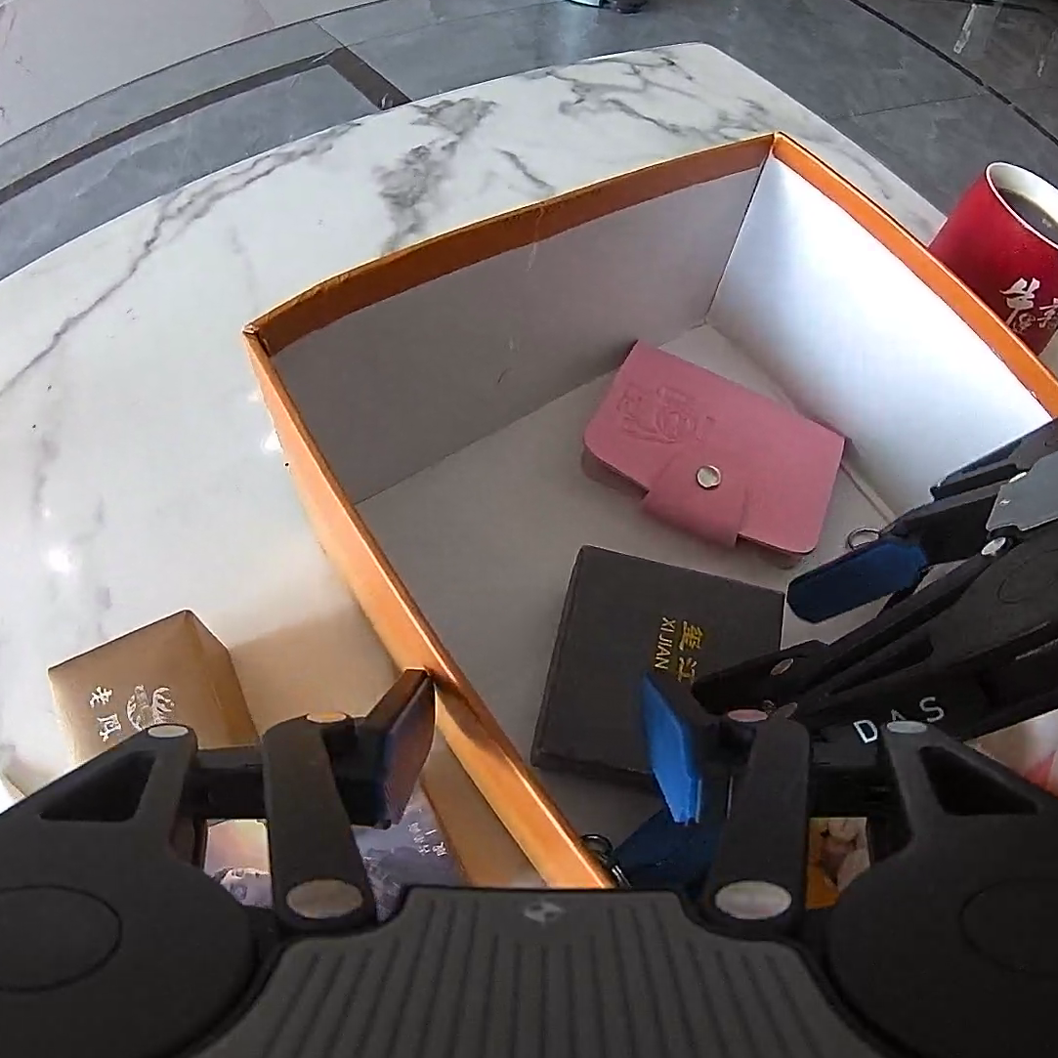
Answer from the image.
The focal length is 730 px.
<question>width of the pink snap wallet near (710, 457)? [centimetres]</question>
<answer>Roughly 10.2 centimeters.</answer>
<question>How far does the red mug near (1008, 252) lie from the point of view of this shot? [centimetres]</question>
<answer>Roughly 30.6 centimeters.</answer>
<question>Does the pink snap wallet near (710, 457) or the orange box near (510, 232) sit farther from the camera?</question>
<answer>The pink snap wallet.</answer>
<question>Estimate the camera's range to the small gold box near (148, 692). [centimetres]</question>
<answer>Roughly 19.7 centimeters.</answer>
